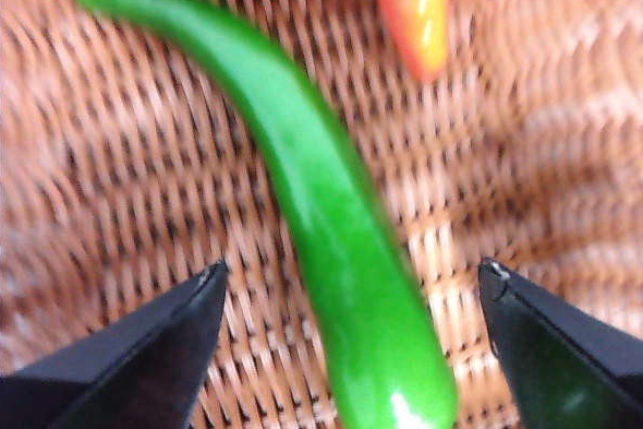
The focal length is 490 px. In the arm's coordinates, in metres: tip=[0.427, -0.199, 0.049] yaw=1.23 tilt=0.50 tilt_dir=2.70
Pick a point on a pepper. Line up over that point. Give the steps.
Pepper: pixel (336, 229)
Spot straight below the gripper: (354, 276)
Offset right in the image ~ -0.005 m
Offset up in the image ~ 0.012 m
Image right, in the arm's axes = (cos(yaw), sin(yaw)) = (cos(1.23), sin(1.23)) = (0.334, 0.942)
Image up, in the arm's axes = (-sin(yaw), cos(yaw)) = (-0.942, 0.334)
Move = offset right * image right + offset up * image up = -0.005 * (0.334, 0.942) + 0.012 * (-0.942, 0.334) = (-0.013, -0.001) m
Goal = tip + move = (0.427, -0.199) + (-0.013, -0.001) = (0.414, -0.200) m
Length of the move = sqrt((-0.013)**2 + (-0.001)**2) = 0.013 m
Lined up before the move (within 0.02 m)? 0.013 < 0.02, so yes
